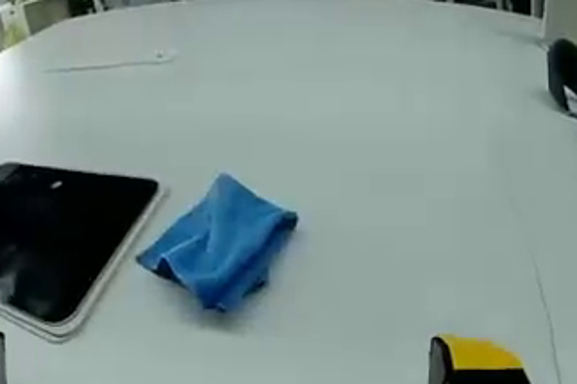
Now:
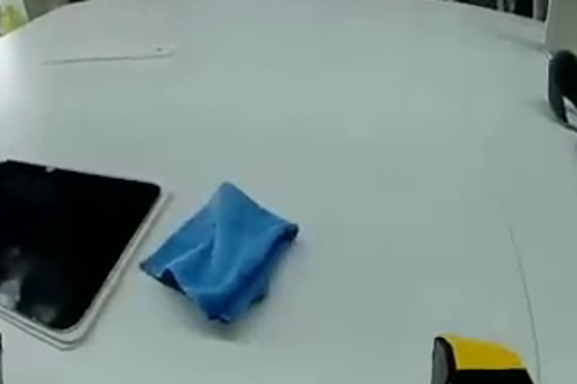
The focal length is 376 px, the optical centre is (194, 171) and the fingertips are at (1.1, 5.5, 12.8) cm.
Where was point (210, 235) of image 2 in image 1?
[206, 226]
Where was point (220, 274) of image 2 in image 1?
[216, 261]
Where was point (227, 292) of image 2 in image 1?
[224, 278]
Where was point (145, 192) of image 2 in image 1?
[143, 187]
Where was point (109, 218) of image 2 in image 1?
[106, 214]
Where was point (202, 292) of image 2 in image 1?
[198, 278]
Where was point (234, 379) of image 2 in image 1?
[232, 371]
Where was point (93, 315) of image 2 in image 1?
[87, 307]
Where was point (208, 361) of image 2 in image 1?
[204, 354]
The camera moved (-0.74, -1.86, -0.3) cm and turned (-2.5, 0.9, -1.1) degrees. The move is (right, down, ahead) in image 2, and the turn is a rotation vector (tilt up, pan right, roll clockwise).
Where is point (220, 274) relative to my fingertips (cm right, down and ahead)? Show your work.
In image 1: (216, 261)
Lens distortion: small
Without the rotation = (216, 261) rotated by (2.5, -0.9, 1.1) degrees = (208, 244)
Parallax in y = 244 - 274 = -30 px
Pixels from centre = 244 - 171 = 73 px
Depth = (focal length * move down - pixels from centre * move ahead) / parallax = (376 * (-1.86) - 73 * (-0.3)) / (-30) = (-699.36 - (-21.9)) / (-30) = -677.46 / (-30) = 22.6 cm
Right of the camera ~ 1.6 cm
Down from the camera ~ 6.4 cm
Offset = (right, down, depth) - fingertips = (1.6, 6.4, 22.6) - (1.1, 5.5, 12.8) = (0.5, 0.9, 9.8) cm
Is that point where the fingertips would close? no
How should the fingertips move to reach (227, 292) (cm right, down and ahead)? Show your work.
In image 1: (224, 278)
Lens distortion: small
Without the rotation = (224, 278) rotated by (2.5, -0.9, 1.1) degrees = (216, 261)
Parallax in y = 261 - 292 = -31 px
Pixels from centre = 261 - 171 = 90 px
Depth = (focal length * move down - pixels from centre * move ahead) / parallax = (376 * (-1.86) - 90 * (-0.3)) / (-31) = (-699.36 - (-27)) / (-31) = -672.36 / (-31) = 21.7 cm
Right of the camera ~ 2.0 cm
Down from the camera ~ 7.2 cm
Offset = (right, down, depth) - fingertips = (2.0, 7.2, 21.7) - (1.1, 5.5, 12.8) = (0.9, 1.7, 8.9) cm
Is that point where the fingertips would close? no
